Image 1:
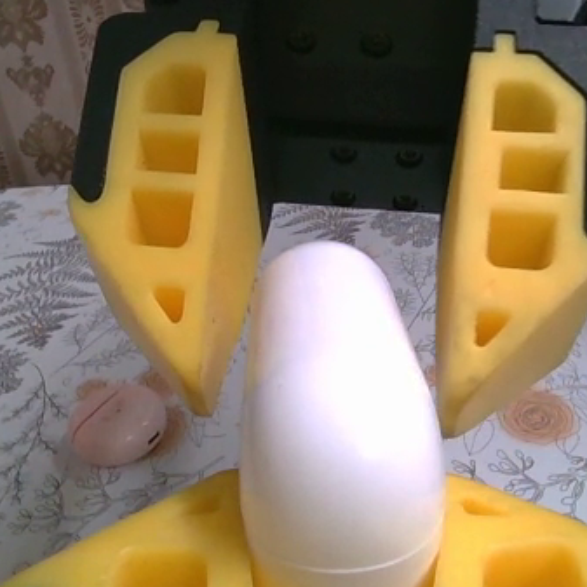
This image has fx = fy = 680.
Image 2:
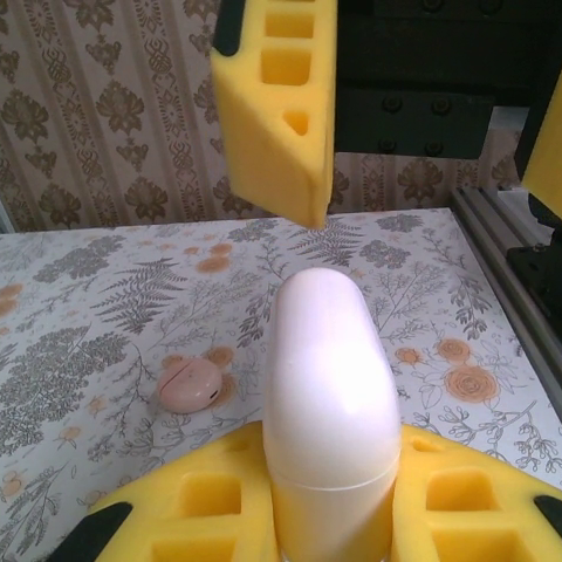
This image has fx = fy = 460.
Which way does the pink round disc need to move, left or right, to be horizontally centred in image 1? Right.
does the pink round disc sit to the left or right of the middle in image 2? Left.
